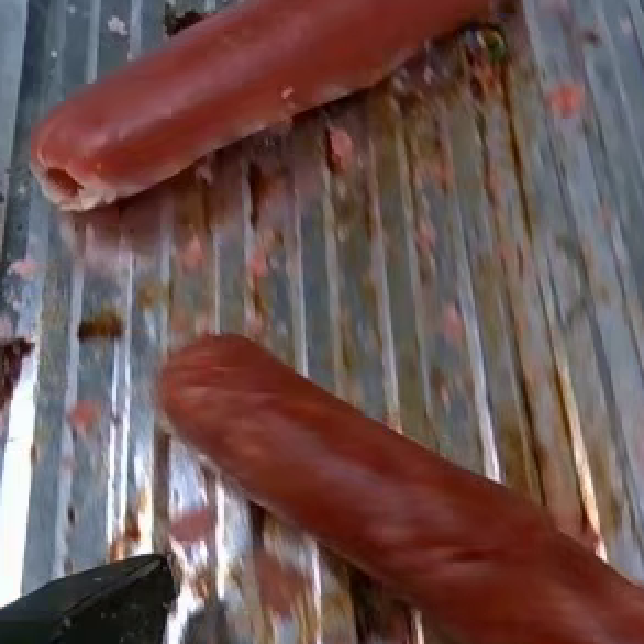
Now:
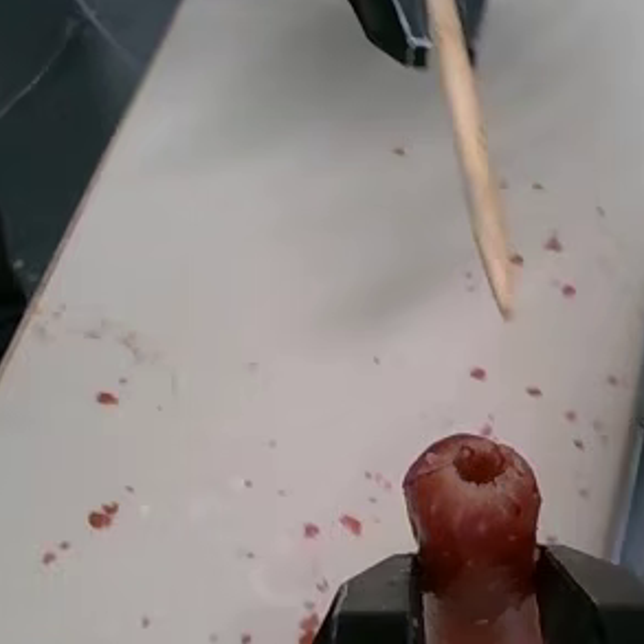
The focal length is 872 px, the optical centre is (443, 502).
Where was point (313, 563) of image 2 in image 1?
out of view
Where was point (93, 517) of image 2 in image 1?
out of view
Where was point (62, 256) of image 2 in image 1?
out of view
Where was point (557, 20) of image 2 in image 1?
out of view
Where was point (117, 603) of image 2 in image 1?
out of view
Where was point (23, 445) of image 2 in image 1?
out of view
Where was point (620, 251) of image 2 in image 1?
out of view
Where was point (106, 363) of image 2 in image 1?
out of view
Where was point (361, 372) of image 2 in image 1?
out of view
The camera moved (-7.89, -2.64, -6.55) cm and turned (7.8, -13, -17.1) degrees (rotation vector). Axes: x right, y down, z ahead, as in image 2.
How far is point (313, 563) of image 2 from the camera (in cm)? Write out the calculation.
Same point in image 1: out of view, so can't triangulate
Depth by eye ≈ 20.3 cm
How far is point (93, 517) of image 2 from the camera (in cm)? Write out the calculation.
Same point in image 1: out of view, so can't triangulate
Depth by eye ≈ 21.0 cm
